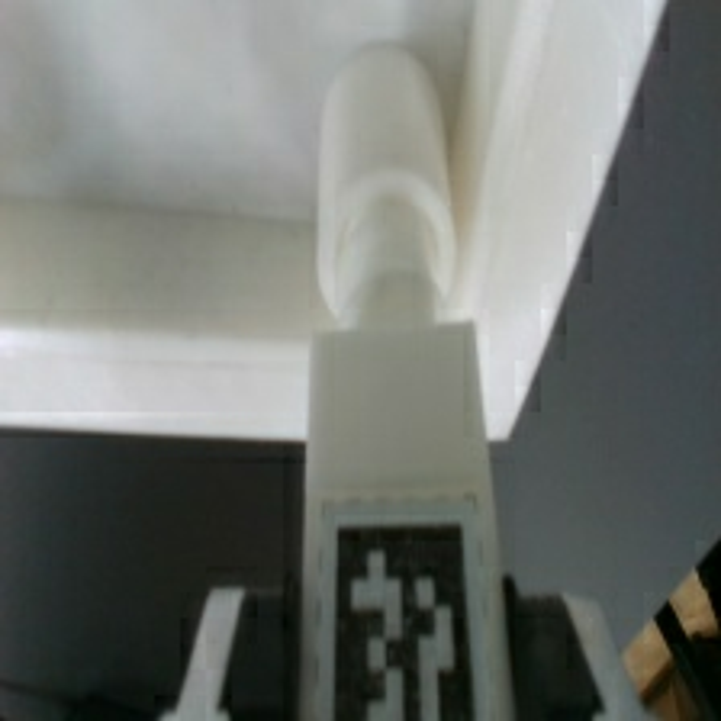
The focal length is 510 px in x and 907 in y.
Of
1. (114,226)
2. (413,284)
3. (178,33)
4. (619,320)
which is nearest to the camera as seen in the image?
(413,284)

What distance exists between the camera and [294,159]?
0.140 metres

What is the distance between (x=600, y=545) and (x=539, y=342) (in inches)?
6.20

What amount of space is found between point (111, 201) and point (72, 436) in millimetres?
83

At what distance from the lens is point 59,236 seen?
14.0cm

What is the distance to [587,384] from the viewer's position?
7.81 inches

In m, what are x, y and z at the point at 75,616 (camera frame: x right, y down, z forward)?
(-0.157, 0.080, 0.276)

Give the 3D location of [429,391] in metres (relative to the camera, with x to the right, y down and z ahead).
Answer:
(0.010, 0.003, 0.081)

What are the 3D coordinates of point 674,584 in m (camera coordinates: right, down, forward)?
(0.177, 0.074, 0.293)

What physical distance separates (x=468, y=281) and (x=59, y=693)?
33.2 centimetres

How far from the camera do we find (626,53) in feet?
0.321

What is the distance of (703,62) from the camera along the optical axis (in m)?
0.135

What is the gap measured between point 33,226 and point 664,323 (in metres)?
0.204

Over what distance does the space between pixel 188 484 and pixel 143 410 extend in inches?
3.15

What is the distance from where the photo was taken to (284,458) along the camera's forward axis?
215 millimetres

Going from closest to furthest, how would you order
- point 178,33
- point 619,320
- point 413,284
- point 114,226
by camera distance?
1. point 413,284
2. point 178,33
3. point 114,226
4. point 619,320

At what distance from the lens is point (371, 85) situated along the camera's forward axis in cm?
12.0

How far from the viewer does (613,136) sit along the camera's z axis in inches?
4.20

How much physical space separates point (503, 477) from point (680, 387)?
0.072 m

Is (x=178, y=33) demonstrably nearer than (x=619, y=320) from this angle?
Yes

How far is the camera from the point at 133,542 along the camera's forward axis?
24.2 cm

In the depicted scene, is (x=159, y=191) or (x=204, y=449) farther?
(x=204, y=449)

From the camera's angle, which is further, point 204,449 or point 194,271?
point 204,449
